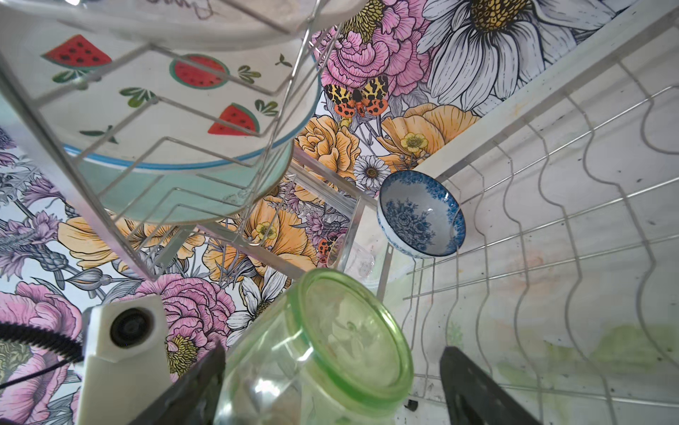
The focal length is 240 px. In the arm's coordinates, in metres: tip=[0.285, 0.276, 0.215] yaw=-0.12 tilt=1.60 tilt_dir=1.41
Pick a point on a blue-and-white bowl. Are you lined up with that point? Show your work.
Blue-and-white bowl: pixel (421, 213)
Spot straight below the gripper: below the image
Offset right in the image ≈ 0.038 m
Offset up in the image ≈ 0.253 m
Image right, in the arm's axes = (cos(yaw), sin(yaw)) = (cos(-0.12), sin(-0.12)) = (0.993, -0.120)
Image up, in the arm's axes = (-sin(yaw), cos(yaw)) = (0.120, 0.993)
Move = offset right × image right + offset up × image up = 0.038 × (0.993, -0.120) + 0.253 × (0.120, 0.993) = (0.068, 0.247) m
Target = tip + move = (0.285, 0.276) + (0.068, 0.247) = (0.353, 0.523) m
Distance to move = √(0.068² + 0.247²) = 0.256 m
Lined up (within 0.02 m)? 0.256 ≥ 0.02, so no
